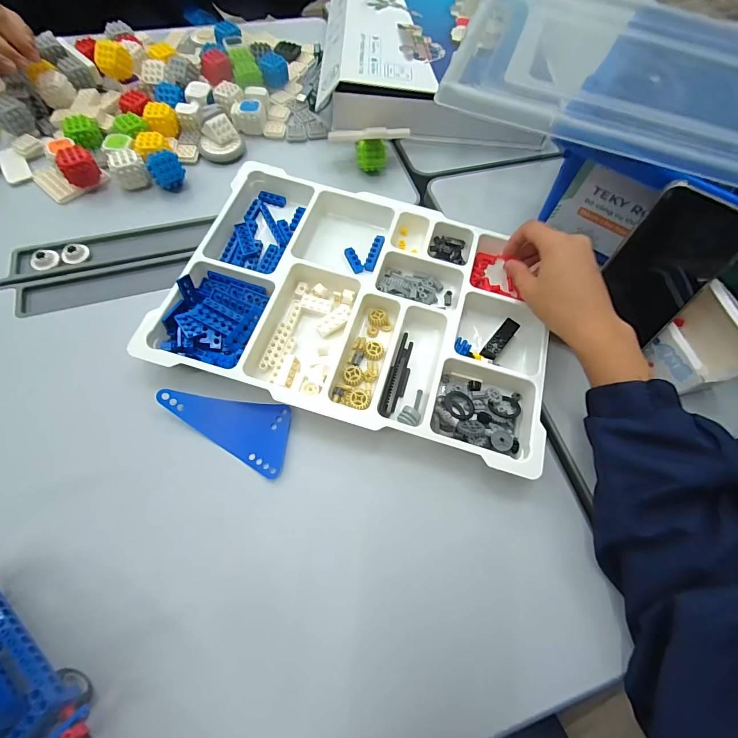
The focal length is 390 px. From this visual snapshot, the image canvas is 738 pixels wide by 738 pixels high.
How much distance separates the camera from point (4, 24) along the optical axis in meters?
0.440

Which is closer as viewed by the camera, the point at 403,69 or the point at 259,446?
the point at 259,446

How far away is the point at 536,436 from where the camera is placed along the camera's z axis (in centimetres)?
34.2

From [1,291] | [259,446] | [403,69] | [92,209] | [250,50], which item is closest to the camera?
[259,446]

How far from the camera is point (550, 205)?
1.436 feet

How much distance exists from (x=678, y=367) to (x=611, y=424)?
0.428ft

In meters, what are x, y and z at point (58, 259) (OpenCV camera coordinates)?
(-0.337, -0.119, 0.420)

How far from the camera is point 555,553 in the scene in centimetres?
32.5

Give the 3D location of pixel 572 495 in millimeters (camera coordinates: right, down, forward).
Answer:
(182, 113, 348)

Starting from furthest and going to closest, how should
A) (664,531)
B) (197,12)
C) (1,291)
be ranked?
(197,12) > (1,291) > (664,531)

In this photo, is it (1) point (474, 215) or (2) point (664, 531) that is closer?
(2) point (664, 531)

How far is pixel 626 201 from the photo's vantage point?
1.252 feet

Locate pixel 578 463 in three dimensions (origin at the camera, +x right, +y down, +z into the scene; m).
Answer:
(0.195, 0.088, 0.361)

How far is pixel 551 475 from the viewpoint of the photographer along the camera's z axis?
1.158 feet

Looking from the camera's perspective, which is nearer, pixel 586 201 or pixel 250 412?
pixel 250 412

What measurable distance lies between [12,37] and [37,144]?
10.9 cm

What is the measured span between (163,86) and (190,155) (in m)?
0.104

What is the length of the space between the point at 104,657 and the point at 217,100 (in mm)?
614

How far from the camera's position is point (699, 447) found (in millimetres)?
281

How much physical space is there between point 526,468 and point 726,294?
0.238 m

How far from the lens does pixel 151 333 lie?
361 millimetres

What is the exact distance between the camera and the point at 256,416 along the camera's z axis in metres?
0.359

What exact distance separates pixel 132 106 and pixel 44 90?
101 millimetres
